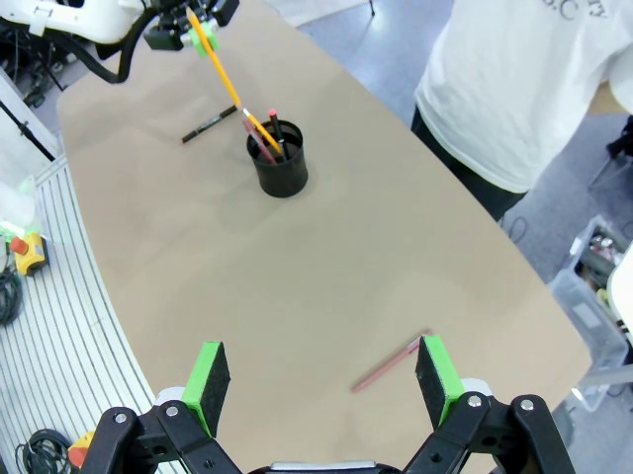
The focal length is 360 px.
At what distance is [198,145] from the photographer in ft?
2.057

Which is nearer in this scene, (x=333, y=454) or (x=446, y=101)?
(x=333, y=454)

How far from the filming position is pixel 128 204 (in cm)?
59.0

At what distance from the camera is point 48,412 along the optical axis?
579 mm

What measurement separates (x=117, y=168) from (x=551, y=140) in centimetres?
81.5

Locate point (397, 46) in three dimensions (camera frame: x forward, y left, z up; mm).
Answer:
(2022, -508, 1288)

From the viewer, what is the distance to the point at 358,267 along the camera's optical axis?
1.750ft

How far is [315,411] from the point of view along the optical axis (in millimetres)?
462

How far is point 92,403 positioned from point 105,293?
0.238 meters

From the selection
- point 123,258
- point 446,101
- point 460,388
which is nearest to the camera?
point 460,388

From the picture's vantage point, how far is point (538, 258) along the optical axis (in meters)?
1.476

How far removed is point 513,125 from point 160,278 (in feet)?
2.155

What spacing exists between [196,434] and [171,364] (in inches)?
17.74

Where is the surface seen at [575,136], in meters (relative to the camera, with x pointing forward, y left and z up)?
(1.733, -1.579, 0.680)

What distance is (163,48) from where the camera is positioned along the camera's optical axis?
372 mm

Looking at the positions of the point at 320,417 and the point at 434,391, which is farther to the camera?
the point at 320,417

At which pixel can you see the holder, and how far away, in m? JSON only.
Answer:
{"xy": [278, 166], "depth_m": 0.499}

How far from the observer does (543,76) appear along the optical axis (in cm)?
43.4
